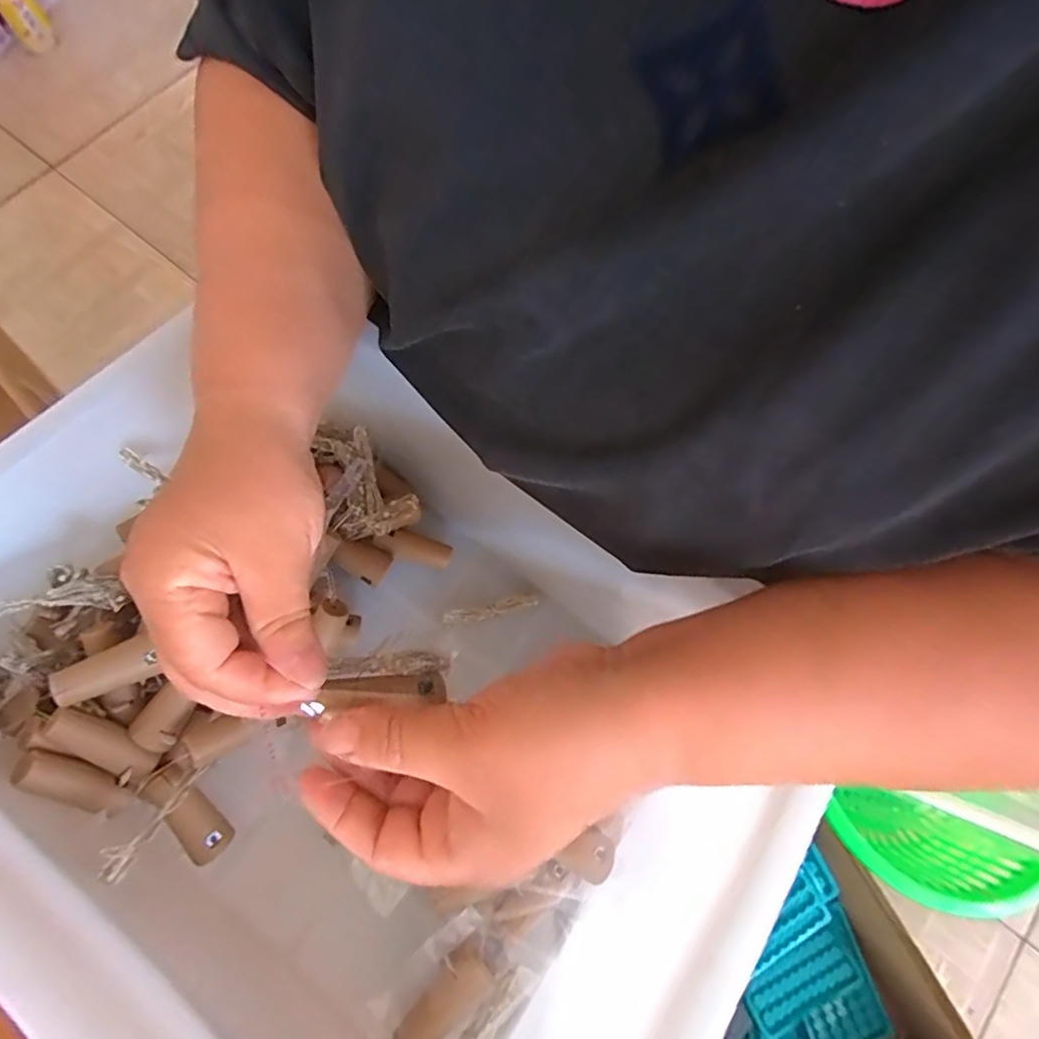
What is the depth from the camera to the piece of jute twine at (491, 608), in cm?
36.0
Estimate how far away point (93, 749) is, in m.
0.269
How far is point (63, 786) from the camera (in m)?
0.267
